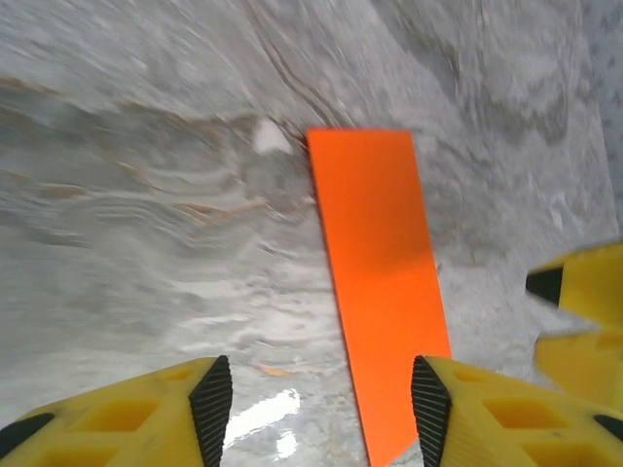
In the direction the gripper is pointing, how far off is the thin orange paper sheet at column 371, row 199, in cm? Approx. 15.0 cm.
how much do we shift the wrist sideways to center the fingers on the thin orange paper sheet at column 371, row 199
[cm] 3.0 cm to the right to line up with the thin orange paper sheet at column 371, row 199.
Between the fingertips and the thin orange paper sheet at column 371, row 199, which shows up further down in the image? In the image, the fingertips appear further down.
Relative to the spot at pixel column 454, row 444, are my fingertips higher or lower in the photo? The fingertips are higher in the photo.
